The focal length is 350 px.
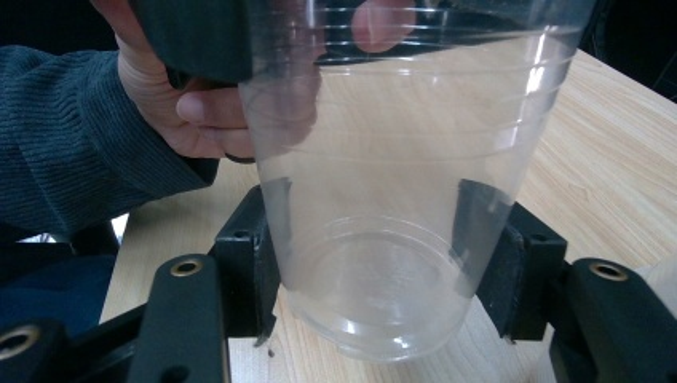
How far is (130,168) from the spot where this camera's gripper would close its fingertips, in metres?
0.164

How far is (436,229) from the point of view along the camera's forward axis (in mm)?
70

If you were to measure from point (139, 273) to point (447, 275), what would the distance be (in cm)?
27.8

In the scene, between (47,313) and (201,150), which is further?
(47,313)

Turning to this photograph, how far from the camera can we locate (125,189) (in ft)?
0.732

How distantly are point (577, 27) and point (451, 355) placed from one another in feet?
0.699

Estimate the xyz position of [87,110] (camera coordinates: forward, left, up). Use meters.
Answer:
(0.189, 0.138, 0.044)

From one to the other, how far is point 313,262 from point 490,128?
1.82 inches

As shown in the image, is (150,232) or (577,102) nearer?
(150,232)

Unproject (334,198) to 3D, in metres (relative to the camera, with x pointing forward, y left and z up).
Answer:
(0.067, 0.001, -0.001)

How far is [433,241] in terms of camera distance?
0.072 metres

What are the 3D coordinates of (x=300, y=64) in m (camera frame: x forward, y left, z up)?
(0.054, 0.006, 0.020)

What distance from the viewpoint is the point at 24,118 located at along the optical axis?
0.646 ft

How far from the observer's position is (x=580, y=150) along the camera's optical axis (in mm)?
348

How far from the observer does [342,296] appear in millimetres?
82

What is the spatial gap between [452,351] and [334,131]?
212mm

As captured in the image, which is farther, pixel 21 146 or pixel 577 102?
pixel 577 102

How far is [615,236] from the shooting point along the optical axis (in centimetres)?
27.5

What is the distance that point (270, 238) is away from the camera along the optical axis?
0.275ft

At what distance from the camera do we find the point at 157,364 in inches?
1.93

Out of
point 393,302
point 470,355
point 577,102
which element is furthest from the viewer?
point 577,102

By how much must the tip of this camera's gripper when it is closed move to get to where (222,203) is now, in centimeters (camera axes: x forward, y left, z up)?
(21.5, 11.7, -0.5)

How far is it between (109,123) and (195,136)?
54mm

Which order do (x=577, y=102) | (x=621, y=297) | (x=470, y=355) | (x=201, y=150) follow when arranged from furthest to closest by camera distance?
(x=577, y=102) > (x=470, y=355) > (x=201, y=150) > (x=621, y=297)

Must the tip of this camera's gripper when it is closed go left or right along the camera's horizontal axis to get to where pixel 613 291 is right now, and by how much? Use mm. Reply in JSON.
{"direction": "right", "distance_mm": 41}

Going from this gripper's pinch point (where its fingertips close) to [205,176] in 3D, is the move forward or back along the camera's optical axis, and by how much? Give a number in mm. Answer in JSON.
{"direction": "forward", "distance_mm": 121}
